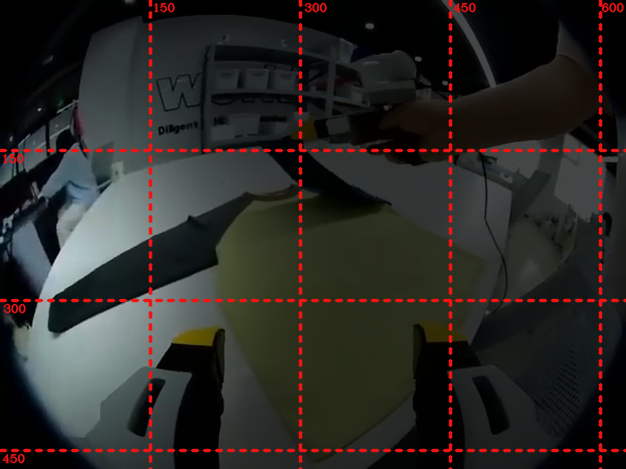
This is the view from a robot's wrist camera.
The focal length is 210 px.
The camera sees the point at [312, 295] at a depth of 21.3 cm.
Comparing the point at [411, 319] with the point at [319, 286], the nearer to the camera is the point at [411, 319].
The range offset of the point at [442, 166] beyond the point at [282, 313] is 102.0 cm.
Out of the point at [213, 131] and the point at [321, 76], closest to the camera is the point at [213, 131].
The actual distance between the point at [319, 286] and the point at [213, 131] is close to 213.3 cm.
